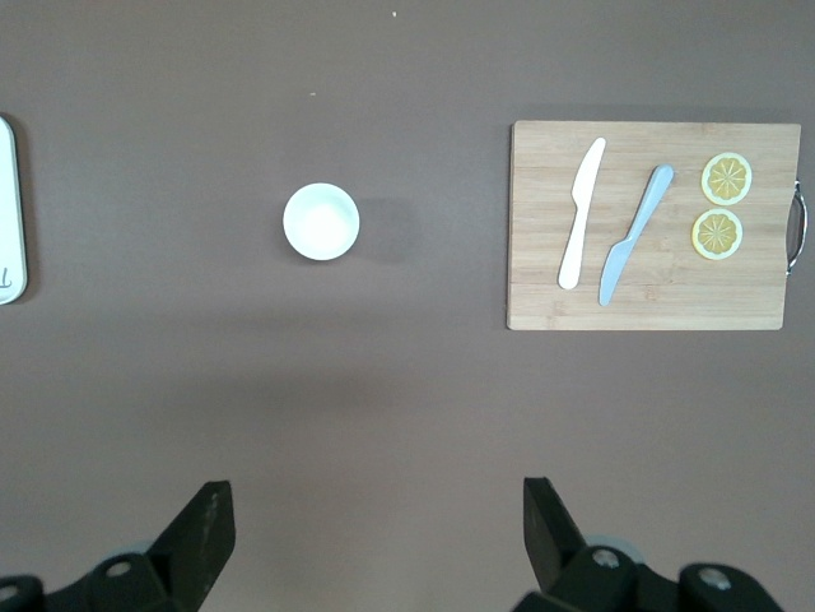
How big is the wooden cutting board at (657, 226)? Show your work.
Real span ≈ 32.9 cm
Edges: (510, 225), (786, 228)
Span in the image = √((786 − 510)² + (228 − 225)²) = 276 px
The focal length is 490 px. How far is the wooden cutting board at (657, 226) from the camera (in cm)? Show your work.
Distance = focal length × real span / span in the image = 490 × 32.9 / 276 = 58.4 cm
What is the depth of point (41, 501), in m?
0.61
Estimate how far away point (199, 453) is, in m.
0.60
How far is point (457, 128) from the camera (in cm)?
56.4
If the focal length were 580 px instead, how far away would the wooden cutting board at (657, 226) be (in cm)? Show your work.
Distance = focal length × real span / span in the image = 580 × 32.9 / 276 = 69.1 cm
